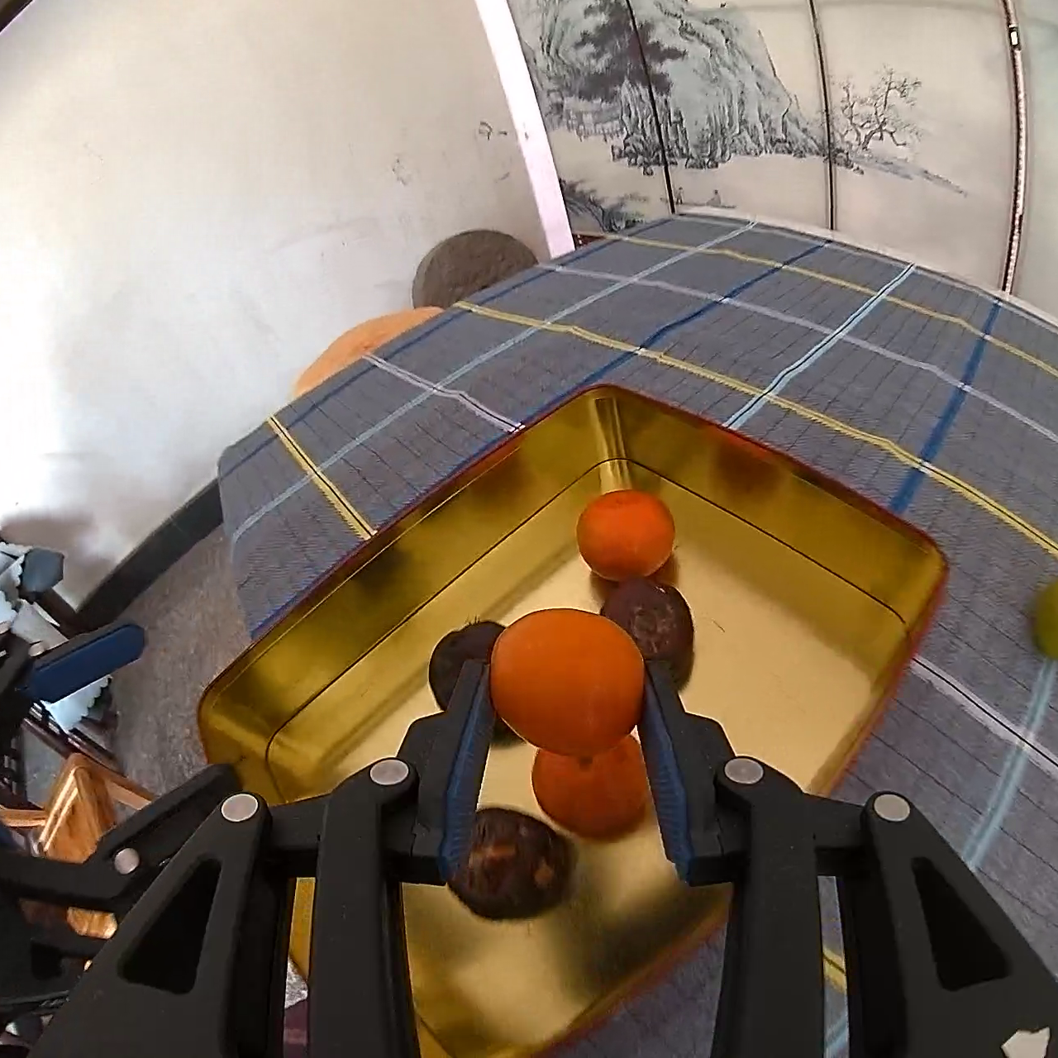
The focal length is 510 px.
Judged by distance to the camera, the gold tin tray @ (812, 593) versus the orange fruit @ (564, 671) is farther.
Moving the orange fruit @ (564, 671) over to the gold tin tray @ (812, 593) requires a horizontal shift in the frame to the right.
